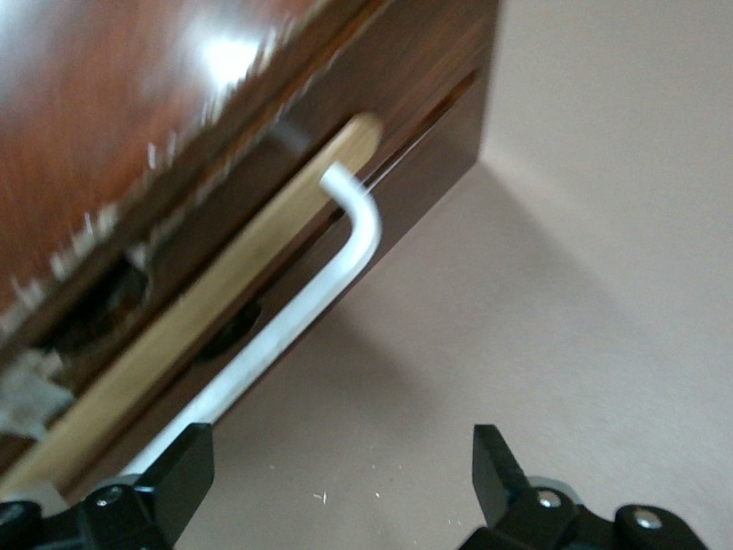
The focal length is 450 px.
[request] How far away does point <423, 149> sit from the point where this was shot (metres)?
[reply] Somewhere near 0.211 metres.
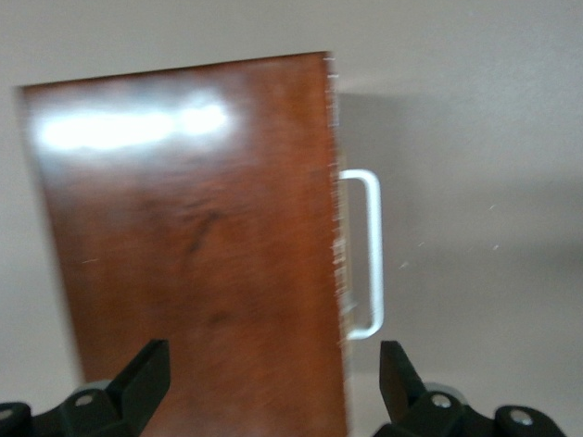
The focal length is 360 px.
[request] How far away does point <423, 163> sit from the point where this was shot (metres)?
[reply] Somewhere near 0.466 metres.
